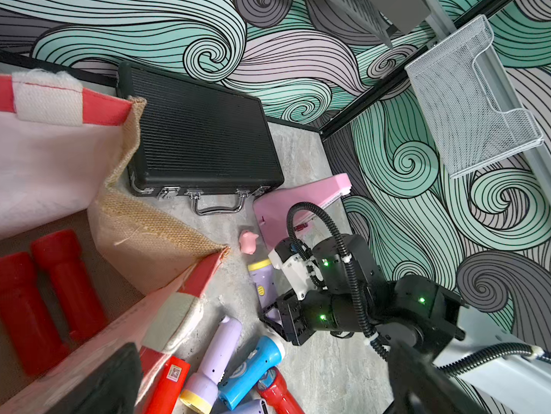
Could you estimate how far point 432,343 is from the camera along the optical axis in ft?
0.914

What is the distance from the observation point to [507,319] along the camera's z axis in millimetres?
593

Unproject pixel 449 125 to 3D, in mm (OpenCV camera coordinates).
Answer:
(378, -168, 574)

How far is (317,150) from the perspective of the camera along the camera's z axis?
2.613 feet

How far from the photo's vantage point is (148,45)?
446 millimetres

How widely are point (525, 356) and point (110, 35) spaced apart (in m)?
0.678

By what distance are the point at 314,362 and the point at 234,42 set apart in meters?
0.616

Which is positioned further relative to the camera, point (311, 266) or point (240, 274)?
point (240, 274)

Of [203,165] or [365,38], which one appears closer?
[203,165]

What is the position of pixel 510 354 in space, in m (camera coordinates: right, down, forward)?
(0.232, 0.136, 0.265)

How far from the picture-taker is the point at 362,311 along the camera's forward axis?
31.8cm

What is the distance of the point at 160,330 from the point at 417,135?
0.740m

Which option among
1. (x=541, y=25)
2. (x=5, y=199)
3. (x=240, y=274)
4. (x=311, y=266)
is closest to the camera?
(x=5, y=199)

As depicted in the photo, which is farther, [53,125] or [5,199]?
[5,199]

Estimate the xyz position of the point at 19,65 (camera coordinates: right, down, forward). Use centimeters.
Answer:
(-39.6, -20.5, 37.2)

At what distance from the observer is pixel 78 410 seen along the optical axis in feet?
0.201

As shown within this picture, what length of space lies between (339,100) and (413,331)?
0.656 metres

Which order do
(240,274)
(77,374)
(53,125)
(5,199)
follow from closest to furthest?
(53,125)
(77,374)
(5,199)
(240,274)

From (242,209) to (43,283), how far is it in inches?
12.97

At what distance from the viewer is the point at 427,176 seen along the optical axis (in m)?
0.687

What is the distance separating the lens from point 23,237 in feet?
0.939

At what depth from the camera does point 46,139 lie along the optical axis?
198 mm

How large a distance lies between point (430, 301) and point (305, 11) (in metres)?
0.492
